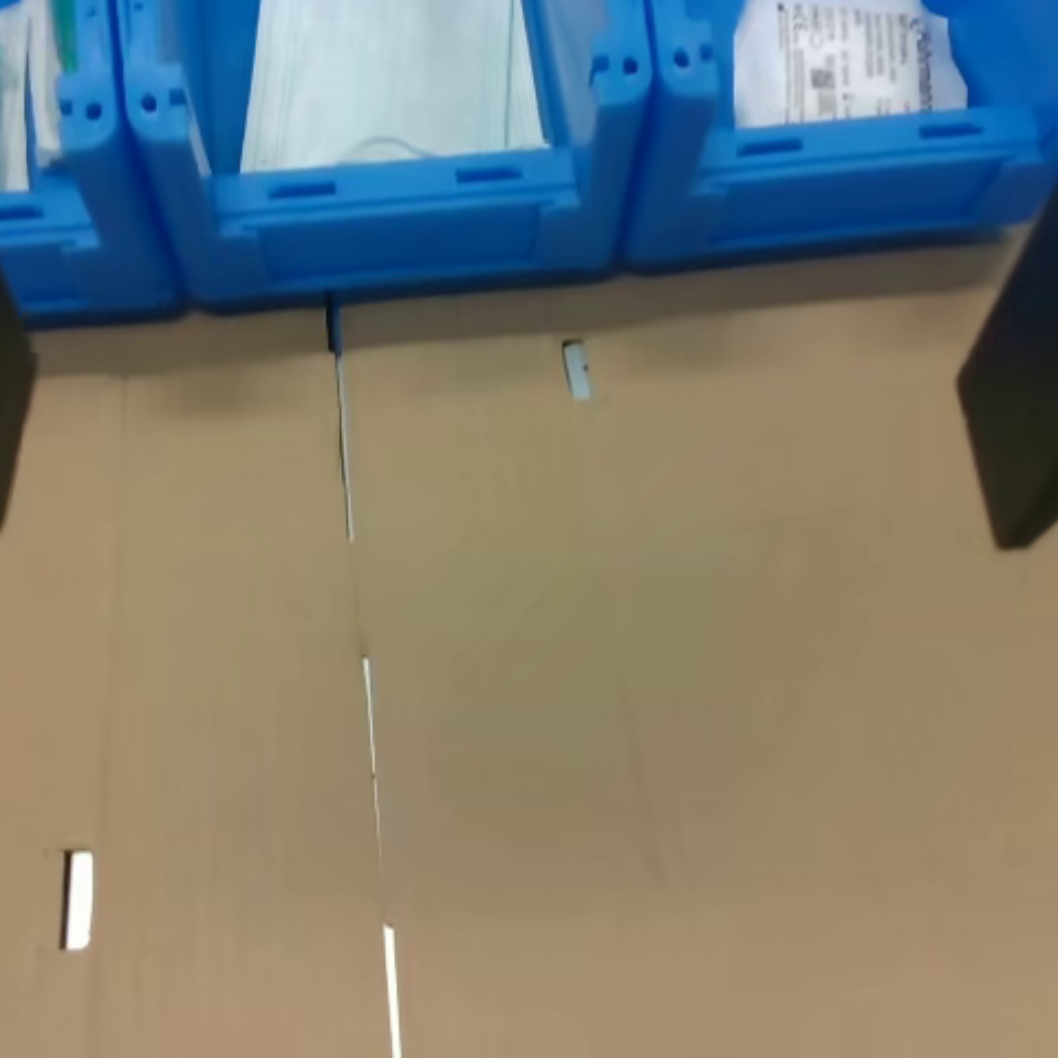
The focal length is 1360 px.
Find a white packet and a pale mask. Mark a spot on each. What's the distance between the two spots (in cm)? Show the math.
White packet: at (845, 56), depth ≈ 48.7 cm
Pale mask: at (389, 87), depth ≈ 49.9 cm
Difference in the image plane ≈ 16.2 cm
Depth difference = 49.9 − 48.7 = 1.2 cm
Distance = √(difference in the image plane² + depth difference²) = √(16.2² + 1.2²) = 16.2 cm
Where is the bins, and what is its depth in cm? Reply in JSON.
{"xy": [402, 166], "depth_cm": 43.4}
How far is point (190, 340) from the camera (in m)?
0.471
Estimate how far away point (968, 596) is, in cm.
41.6
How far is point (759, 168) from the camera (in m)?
0.439
